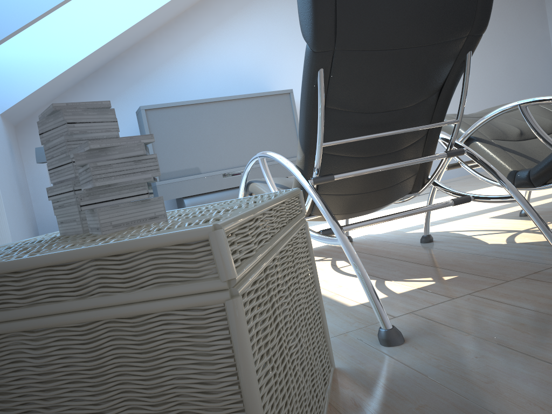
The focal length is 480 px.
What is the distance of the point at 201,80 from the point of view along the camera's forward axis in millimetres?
5410

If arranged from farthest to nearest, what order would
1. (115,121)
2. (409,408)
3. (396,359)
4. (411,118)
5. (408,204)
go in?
(408,204) > (411,118) > (396,359) > (115,121) > (409,408)

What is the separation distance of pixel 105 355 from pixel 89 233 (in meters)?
0.40

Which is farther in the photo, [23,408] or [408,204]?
[408,204]

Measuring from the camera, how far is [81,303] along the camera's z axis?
2.06 feet

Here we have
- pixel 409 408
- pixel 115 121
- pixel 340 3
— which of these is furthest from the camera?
pixel 340 3

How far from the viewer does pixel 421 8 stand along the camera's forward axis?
1633 mm

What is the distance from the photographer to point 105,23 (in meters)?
4.43

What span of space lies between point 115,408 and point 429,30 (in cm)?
156

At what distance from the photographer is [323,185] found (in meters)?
2.00

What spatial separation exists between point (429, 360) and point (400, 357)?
0.08 m

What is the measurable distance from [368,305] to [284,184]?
2.88 feet

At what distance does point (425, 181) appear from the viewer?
225cm

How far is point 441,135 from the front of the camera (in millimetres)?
2165

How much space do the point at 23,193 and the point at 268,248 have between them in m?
4.37

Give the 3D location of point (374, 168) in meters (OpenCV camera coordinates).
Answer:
(0.39, -0.15, 1.89)

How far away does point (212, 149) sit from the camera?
195 inches

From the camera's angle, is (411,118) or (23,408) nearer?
(23,408)

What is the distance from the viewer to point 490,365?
1172 mm

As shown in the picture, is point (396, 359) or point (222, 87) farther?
point (222, 87)

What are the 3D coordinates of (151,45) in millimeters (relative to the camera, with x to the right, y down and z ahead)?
(-1359, -1771, 5227)

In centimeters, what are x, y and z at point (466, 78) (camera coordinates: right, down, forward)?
(75, -50, 187)

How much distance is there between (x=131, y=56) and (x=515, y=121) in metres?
4.03
